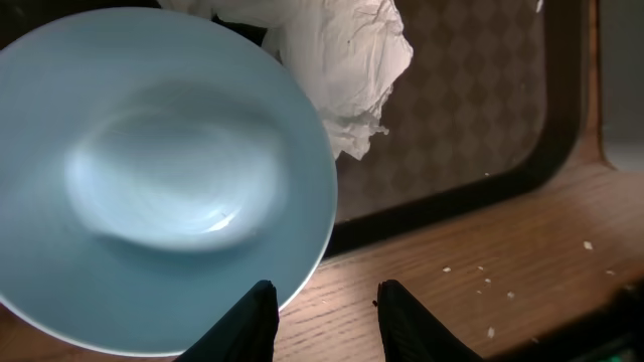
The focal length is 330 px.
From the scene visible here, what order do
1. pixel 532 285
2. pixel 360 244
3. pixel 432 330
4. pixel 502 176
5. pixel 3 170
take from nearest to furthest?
pixel 432 330, pixel 3 170, pixel 360 244, pixel 502 176, pixel 532 285

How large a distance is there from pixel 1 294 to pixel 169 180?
0.066 metres

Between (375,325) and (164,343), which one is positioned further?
(375,325)

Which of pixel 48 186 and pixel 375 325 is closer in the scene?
pixel 48 186

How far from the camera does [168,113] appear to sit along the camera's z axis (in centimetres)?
14.0

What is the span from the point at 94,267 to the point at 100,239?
0.012 m

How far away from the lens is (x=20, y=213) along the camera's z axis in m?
0.121

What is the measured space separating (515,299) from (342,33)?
0.672 ft

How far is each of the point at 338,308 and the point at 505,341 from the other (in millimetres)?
128

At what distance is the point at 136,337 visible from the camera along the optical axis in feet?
0.400

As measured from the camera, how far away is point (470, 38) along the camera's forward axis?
0.173 meters

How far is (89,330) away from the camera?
0.117 meters

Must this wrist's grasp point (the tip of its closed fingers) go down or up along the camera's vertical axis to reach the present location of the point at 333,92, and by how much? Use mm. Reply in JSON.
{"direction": "up", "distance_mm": 72}

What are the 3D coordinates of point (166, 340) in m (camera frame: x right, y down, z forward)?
(-0.061, 0.061, 0.124)

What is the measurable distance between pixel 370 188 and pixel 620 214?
19.0 centimetres

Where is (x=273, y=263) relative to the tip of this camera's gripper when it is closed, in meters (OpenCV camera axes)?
(-0.022, 0.003, 0.050)

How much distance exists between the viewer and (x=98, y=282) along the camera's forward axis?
0.132 m

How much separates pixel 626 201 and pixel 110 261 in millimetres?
316

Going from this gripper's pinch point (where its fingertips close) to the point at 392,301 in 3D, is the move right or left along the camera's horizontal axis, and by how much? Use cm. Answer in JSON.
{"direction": "right", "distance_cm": 1.7}

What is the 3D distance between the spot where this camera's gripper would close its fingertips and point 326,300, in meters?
0.097

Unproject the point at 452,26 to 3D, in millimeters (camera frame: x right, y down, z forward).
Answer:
(67, -81, 170)

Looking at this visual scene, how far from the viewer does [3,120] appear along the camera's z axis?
0.349 ft

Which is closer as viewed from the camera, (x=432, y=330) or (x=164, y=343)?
(x=432, y=330)

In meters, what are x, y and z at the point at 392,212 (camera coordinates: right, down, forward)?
(0.038, 0.017, 0.182)

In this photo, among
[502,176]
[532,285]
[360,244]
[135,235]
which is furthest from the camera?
[532,285]

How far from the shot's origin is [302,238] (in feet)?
0.457

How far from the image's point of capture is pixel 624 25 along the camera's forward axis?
18.0 cm
